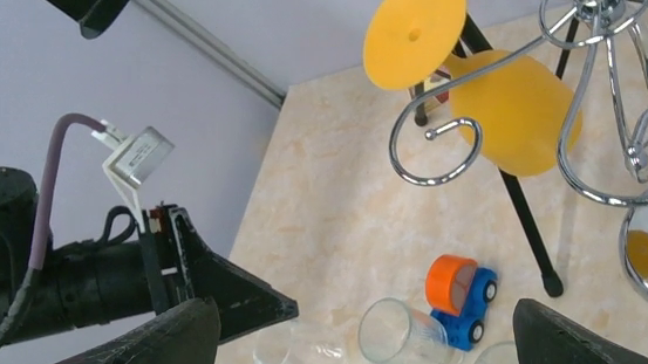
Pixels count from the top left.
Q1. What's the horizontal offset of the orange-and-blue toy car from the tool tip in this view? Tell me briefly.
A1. Should be 9.5 centimeters to the right.

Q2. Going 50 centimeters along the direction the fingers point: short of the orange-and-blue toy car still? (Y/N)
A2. N

